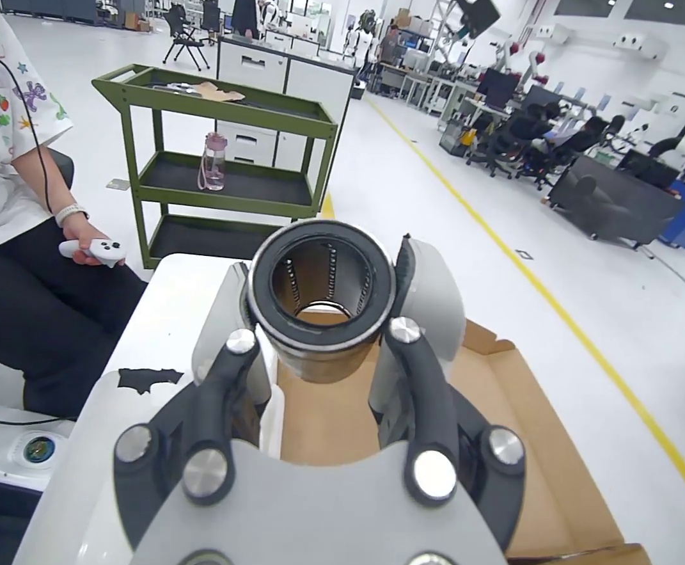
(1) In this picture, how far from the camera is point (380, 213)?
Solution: 210.0 cm
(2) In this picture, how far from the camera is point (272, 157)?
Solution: 173.3 cm
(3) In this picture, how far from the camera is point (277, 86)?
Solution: 146.0 cm
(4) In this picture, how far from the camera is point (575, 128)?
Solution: 304.1 cm
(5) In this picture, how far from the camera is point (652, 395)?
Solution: 139.2 cm
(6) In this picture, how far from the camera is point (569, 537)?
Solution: 38.9 cm
